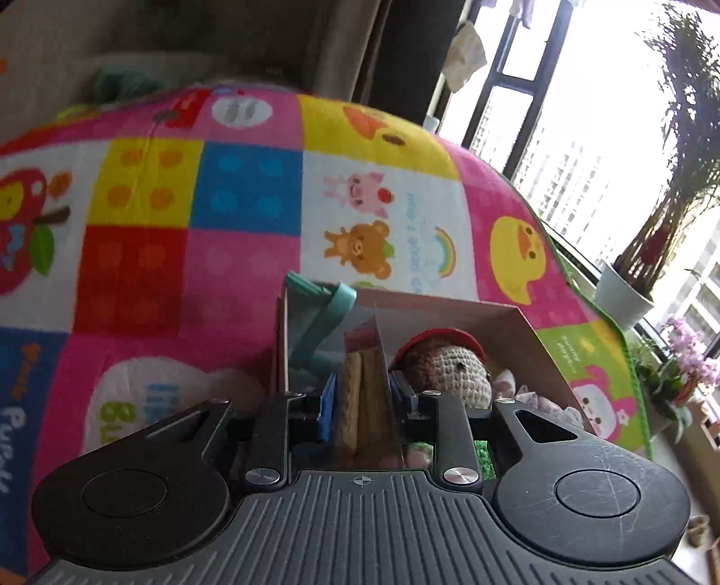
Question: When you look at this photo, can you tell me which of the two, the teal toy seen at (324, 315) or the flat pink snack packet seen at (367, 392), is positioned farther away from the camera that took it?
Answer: The teal toy

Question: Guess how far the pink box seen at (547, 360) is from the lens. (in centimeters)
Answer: 22.9 cm

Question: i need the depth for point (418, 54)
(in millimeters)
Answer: 731 mm

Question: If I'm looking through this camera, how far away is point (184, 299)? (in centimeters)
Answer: 24.6 cm

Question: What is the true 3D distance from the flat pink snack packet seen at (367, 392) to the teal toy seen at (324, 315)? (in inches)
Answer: 3.2 in

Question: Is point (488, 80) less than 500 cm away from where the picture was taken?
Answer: Yes

